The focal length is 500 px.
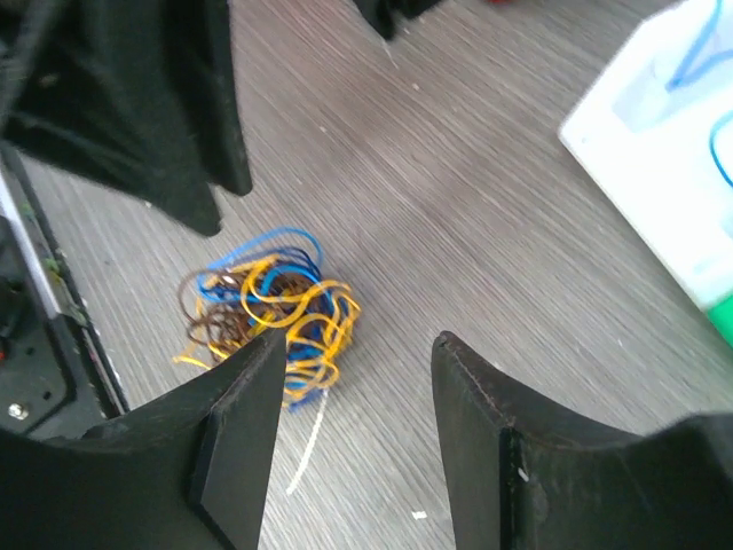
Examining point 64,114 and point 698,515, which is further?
point 64,114

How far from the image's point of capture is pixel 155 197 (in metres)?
0.186

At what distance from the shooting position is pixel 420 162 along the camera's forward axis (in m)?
0.330

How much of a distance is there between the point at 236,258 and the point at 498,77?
218mm

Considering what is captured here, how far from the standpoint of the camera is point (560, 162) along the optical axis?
304mm

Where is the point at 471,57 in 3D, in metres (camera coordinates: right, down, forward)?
(0.074, -0.154, 0.352)

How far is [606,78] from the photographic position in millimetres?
251

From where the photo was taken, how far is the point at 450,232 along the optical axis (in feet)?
0.999

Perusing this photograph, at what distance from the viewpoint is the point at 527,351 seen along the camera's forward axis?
0.872 feet

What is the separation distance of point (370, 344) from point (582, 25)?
260mm

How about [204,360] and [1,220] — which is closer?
[204,360]

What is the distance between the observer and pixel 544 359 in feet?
0.859

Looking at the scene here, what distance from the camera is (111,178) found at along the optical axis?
181 mm

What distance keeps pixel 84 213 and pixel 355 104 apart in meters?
0.234

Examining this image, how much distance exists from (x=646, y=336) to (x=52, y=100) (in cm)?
27.4

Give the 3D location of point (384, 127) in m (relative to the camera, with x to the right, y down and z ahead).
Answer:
(0.012, -0.103, 0.349)

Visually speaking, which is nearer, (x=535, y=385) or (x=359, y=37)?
(x=535, y=385)

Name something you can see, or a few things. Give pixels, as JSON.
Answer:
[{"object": "thin white strand", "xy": [310, 442]}]
